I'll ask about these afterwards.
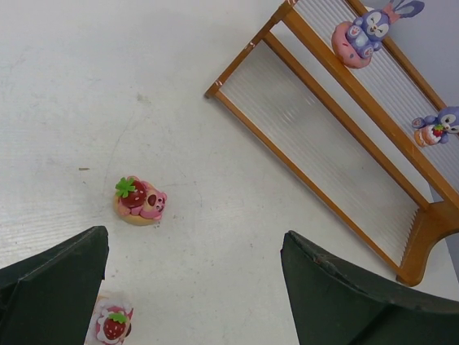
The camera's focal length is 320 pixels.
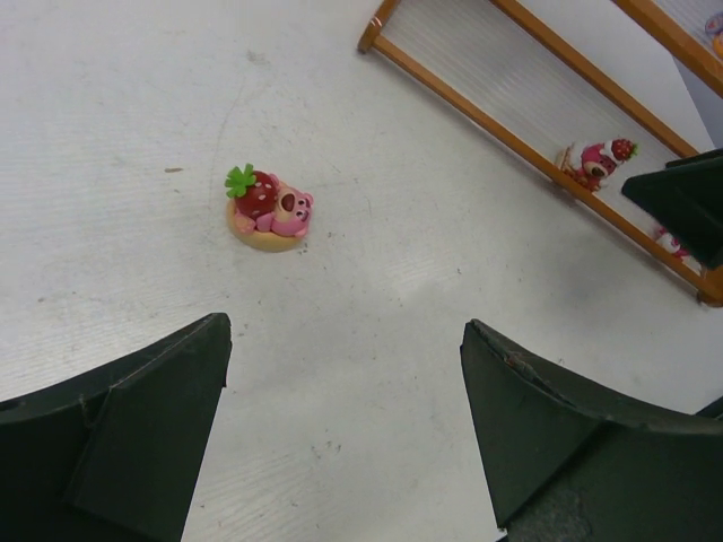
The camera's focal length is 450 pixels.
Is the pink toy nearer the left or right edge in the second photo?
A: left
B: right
B
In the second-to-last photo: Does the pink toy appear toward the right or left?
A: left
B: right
A
